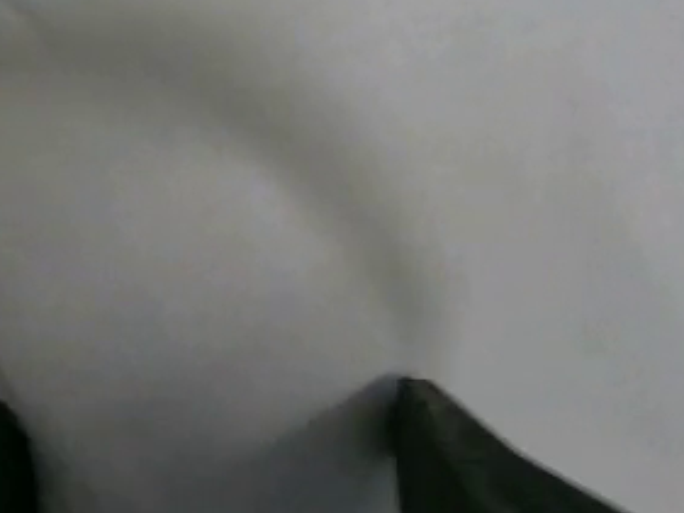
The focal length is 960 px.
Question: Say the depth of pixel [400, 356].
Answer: 14.3cm.

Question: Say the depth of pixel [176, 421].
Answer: 12.5cm.

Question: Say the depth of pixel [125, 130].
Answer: 12.1cm.

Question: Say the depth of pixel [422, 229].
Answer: 14.3cm.

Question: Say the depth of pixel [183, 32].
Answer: 12.1cm.

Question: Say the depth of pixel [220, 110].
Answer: 12.5cm.

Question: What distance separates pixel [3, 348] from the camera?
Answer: 11.8cm.

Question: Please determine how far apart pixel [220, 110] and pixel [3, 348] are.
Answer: 4.2cm.

